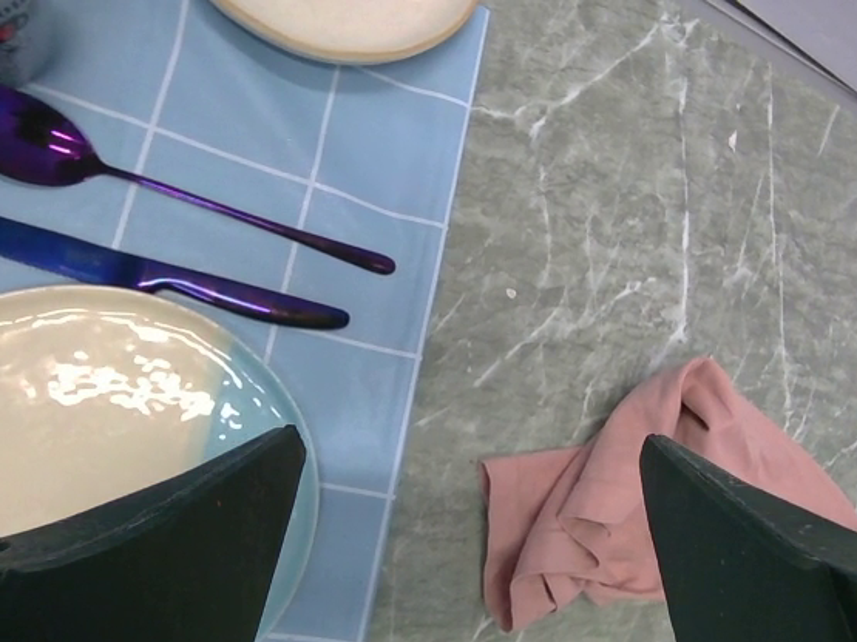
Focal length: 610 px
> Image question: is the purple spoon at [47, 150] up or down from the knife at [67, 255]?
A: up B: down
A
> To bring the pink cloth at [567, 528] to the knife at [67, 255], should the robot move it toward the left or the right side of the image?
A: right B: left
B
> Which direction in the image should the cream plate at [125, 389] move to be in line with the gripper? Choose right or left.
A: right B: left
A
> Hey, how would you shift the purple spoon at [47, 150] so it ends up where the cream plate at [125, 389] is? Use the camera's left/right, up/down and forward/back.
A: 2.3 cm to the right, 10.9 cm up and 2.1 cm forward B: 2.3 cm to the left, 10.9 cm down and 2.1 cm forward C: 2.3 cm to the right, 10.9 cm down and 2.1 cm forward D: 2.3 cm to the left, 10.9 cm up and 2.1 cm forward
C
> To bring the pink cloth at [567, 528] over to the knife at [67, 255], does the robot need to move it down or up in the image?
A: up B: down
A
> gripper goes 4 cm forward, fingertips past the pink cloth at [567, 528]?
A: Yes B: No
B
> If we drive the gripper forward 6.5 cm, do the fingertips go past the point where they'd be even with the knife at [67, 255]?
A: Yes B: No
B
